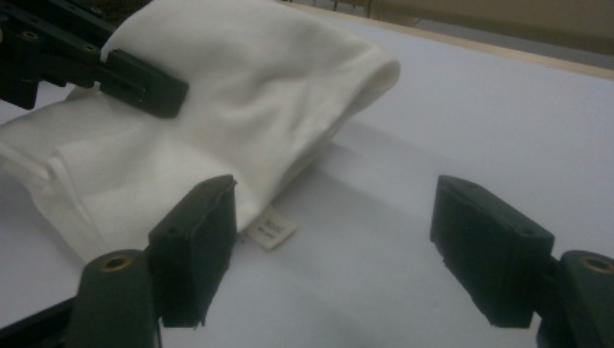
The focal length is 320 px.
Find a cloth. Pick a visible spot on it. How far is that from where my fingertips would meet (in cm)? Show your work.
Where the fingertips would meet: at (331, 198), depth ≈ 11.2 cm
Cloth: at (283, 76), depth ≈ 18.4 cm
Ahead = object depth − fingertip depth = 18.4 − 11.2 = 7.2 cm
Right of the fingertips ≈ -2.2 cm
Down from the fingertips ≈ -6.6 cm
Straight-line distance = √(ahead² + right² + down²) = √(7.2² + (-2.2)² + (-6.6)²) = 10.0 cm
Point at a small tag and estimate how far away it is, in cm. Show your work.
Location: (271, 228)
Edges: (258, 241), (284, 216)
Span in the image = √((284 − 258)² + (241 − 216)²) = 36 px
Actual span ≈ 2.2 cm
Depth = focal length × actual span / span in the image = 320 × 2.2 / 36 = 19.6 cm
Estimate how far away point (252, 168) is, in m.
0.176
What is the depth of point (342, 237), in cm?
18.0
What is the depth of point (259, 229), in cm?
18.3
